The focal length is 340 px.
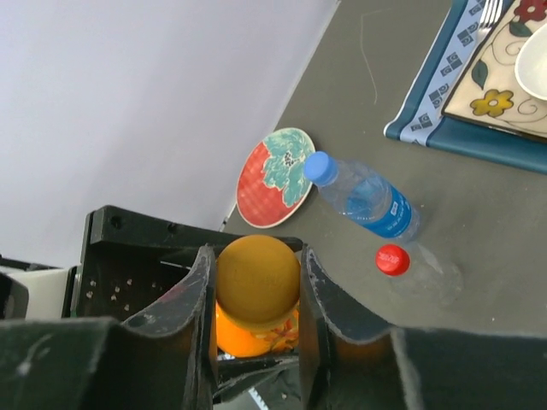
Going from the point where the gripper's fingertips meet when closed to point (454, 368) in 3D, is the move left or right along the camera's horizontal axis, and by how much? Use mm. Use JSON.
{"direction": "right", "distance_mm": 21}

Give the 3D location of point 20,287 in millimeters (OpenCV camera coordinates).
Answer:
(-119, 37, 155)

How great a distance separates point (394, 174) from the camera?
1.737 feet

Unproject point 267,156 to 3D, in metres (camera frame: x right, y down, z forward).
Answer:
(-0.014, -0.113, 0.742)

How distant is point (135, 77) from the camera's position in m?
0.64

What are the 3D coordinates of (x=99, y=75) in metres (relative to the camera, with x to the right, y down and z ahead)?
(-0.316, -0.241, 0.604)

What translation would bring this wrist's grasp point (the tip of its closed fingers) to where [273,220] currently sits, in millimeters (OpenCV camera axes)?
(3, 5, 506)

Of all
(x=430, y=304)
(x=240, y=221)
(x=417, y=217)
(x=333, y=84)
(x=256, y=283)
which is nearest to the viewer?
(x=256, y=283)

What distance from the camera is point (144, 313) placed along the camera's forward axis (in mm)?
77

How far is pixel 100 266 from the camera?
7.14 inches

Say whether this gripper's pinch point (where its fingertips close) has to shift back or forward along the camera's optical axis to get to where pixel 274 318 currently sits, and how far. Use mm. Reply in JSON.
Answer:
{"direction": "back", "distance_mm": 30}

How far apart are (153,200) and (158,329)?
2.362 feet

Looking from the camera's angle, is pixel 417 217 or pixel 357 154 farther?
pixel 357 154

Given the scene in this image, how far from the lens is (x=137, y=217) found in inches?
7.61

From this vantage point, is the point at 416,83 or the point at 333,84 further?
the point at 333,84

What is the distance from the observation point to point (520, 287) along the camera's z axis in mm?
374

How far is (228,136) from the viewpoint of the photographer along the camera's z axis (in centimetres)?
79.3

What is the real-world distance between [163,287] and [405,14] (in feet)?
2.17

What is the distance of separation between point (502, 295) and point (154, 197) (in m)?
0.65

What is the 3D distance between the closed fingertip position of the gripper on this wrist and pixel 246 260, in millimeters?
24

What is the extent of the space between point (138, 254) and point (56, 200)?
54.7cm

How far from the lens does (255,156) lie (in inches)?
29.87

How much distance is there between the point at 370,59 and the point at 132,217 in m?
0.60

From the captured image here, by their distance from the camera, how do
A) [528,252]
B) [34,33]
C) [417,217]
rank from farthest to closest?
[34,33] > [417,217] > [528,252]

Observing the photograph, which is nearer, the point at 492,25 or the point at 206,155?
the point at 492,25

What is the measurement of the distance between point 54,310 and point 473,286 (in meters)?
0.43

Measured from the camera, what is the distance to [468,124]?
46.5 centimetres
